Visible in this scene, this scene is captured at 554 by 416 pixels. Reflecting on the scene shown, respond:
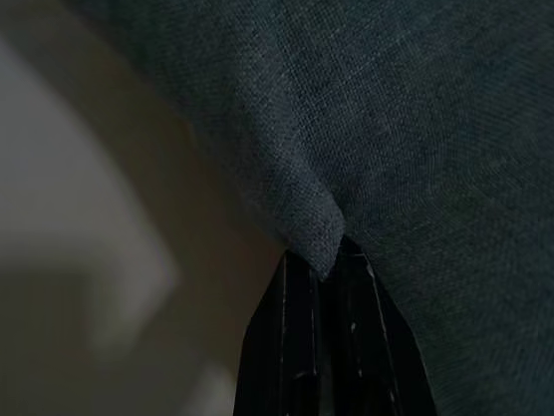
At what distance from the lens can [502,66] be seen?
9.2 centimetres

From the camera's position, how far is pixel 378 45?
0.089 meters

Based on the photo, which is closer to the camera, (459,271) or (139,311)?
(459,271)

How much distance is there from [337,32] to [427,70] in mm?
23

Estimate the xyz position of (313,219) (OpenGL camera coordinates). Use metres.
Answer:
(0.008, -0.002, -0.085)

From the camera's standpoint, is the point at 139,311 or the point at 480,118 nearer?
the point at 480,118

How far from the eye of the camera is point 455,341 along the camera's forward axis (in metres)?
0.089

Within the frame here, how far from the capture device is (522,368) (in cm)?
8.6

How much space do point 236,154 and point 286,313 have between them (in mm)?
35

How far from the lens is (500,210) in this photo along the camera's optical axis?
0.091 metres

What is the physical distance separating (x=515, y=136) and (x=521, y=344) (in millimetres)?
46

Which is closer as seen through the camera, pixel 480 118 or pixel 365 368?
pixel 365 368

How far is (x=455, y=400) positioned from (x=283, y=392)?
0.158ft

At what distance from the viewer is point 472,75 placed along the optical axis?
0.301 ft

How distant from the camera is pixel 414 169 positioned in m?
0.093

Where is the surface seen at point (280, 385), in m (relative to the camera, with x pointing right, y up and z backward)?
(0.001, -0.029, -0.066)

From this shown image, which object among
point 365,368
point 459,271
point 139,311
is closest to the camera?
point 365,368

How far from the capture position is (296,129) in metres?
0.088

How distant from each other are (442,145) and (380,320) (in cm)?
4.3

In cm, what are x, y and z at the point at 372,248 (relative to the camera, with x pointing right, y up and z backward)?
(2.3, -1.0, -9.7)

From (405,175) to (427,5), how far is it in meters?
0.039

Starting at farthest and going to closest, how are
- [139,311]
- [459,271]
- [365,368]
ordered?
1. [139,311]
2. [459,271]
3. [365,368]

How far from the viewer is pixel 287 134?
0.086 m
